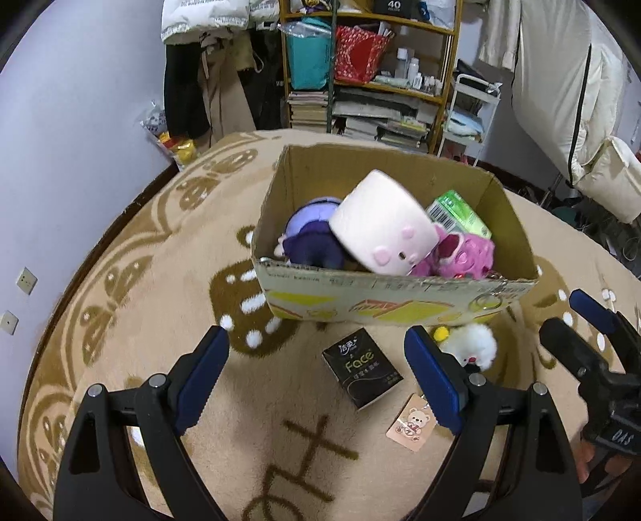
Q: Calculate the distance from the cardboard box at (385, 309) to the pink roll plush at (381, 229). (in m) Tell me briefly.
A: It comes to 0.089 m.
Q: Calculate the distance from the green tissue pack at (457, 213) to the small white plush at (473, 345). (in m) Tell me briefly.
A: It comes to 0.132 m.
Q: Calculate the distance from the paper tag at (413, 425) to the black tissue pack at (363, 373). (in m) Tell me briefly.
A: It comes to 0.081 m.
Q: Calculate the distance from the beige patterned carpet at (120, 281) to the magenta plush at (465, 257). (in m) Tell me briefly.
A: It comes to 0.424 m.
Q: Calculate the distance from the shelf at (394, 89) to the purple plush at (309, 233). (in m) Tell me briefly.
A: It comes to 0.985 m.
